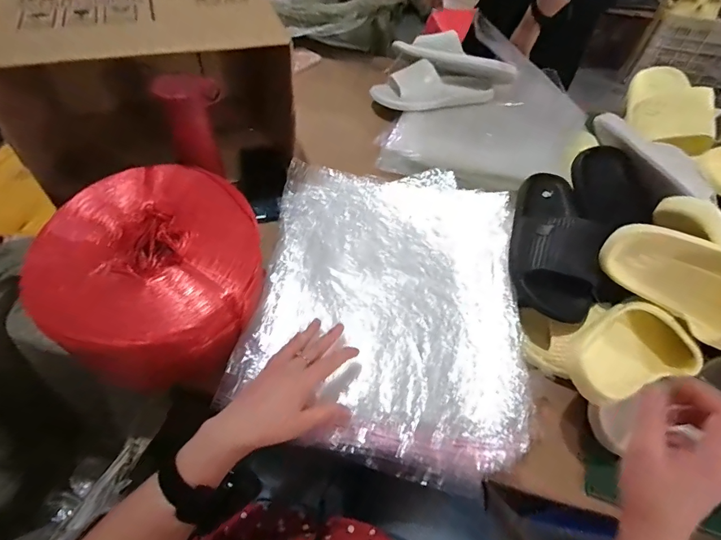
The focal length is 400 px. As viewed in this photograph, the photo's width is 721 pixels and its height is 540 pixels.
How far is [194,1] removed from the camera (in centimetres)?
63.6

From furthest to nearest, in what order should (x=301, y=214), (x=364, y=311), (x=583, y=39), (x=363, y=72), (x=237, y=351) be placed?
(x=583, y=39)
(x=363, y=72)
(x=301, y=214)
(x=364, y=311)
(x=237, y=351)

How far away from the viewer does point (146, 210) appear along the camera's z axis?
1.750 feet

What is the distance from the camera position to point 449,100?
0.913 metres

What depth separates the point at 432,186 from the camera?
69.5 centimetres

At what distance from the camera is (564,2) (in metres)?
1.022

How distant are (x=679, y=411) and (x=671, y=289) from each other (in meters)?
0.204

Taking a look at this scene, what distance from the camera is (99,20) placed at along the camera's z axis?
579 mm

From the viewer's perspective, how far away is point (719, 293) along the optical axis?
1.528ft

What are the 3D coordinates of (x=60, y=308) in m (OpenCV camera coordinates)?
(-0.335, 0.043, 0.446)

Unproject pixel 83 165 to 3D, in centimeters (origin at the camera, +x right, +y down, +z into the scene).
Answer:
(-60.5, -22.9, 87.3)

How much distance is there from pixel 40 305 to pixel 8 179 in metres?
0.481

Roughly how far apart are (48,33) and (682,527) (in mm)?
896

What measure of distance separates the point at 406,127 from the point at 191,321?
610mm

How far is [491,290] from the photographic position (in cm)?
57.7

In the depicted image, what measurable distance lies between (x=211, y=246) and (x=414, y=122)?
0.541 m

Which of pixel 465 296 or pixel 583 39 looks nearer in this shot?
pixel 465 296

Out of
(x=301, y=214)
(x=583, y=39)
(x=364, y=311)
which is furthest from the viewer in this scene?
(x=583, y=39)

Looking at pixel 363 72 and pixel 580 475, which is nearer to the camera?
pixel 580 475

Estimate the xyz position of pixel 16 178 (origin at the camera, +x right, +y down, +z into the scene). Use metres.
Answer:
(-0.669, -0.178, 0.774)

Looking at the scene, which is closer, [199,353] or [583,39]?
[199,353]

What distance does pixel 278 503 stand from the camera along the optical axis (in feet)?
1.736

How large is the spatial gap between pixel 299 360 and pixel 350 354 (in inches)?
2.43
